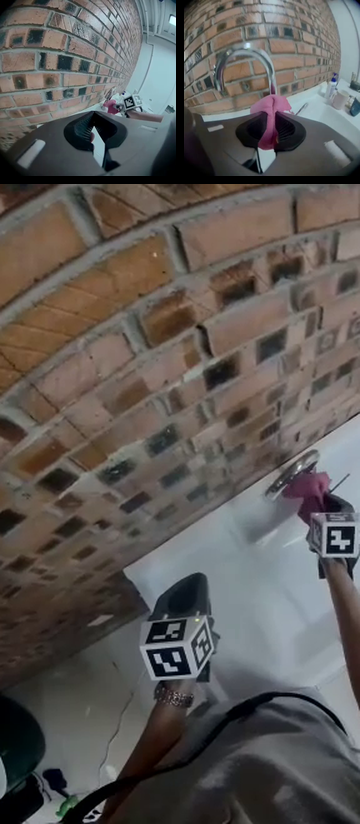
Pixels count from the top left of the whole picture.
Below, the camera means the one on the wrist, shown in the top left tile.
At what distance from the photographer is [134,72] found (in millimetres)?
1096

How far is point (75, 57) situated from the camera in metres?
0.157

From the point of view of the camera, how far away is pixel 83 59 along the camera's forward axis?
17.7cm

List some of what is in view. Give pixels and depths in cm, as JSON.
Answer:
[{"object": "faucet", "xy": [110, 92], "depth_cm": 28.3}]

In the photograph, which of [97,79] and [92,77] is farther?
[97,79]

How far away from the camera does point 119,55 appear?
0.302 m

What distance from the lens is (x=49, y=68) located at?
12.7 centimetres

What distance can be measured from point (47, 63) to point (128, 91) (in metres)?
1.769

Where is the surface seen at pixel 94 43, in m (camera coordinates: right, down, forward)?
(0.020, -0.173, 0.163)

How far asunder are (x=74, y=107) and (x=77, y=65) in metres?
0.227

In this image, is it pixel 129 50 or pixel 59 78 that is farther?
pixel 129 50

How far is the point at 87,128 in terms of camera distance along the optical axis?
3.27 inches

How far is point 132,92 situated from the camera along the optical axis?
118.6 centimetres

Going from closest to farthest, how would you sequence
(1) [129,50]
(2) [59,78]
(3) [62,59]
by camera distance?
(3) [62,59] → (2) [59,78] → (1) [129,50]

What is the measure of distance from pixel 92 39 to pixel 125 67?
1.730 ft

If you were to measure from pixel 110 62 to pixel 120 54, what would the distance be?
0.153 meters

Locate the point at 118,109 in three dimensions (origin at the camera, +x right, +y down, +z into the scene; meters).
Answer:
(0.197, 0.142, 0.296)

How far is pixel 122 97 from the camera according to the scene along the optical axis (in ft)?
2.069
